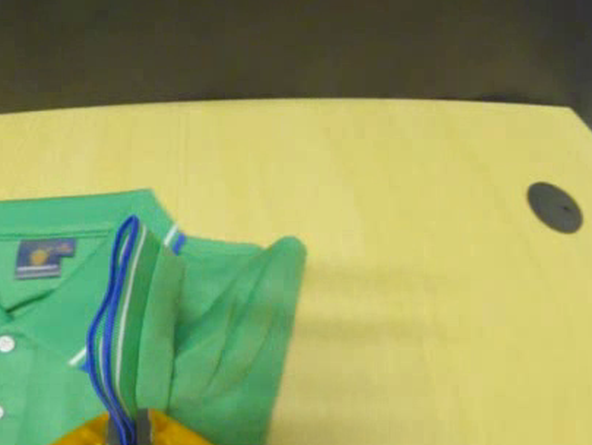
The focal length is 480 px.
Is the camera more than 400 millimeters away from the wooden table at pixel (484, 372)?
No
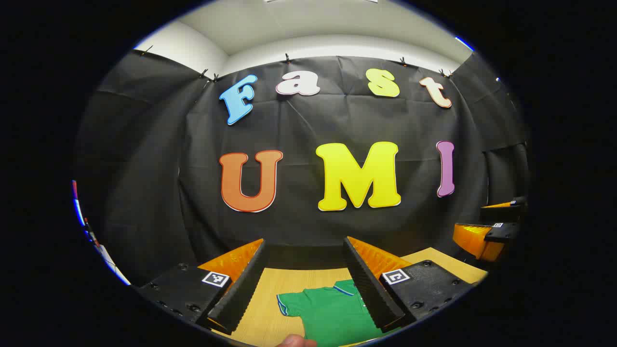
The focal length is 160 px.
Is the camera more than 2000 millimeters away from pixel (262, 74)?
No
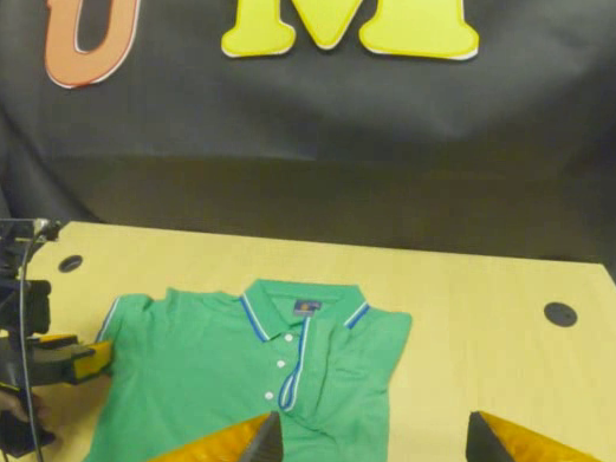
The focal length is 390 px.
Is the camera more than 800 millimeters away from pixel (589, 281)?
No
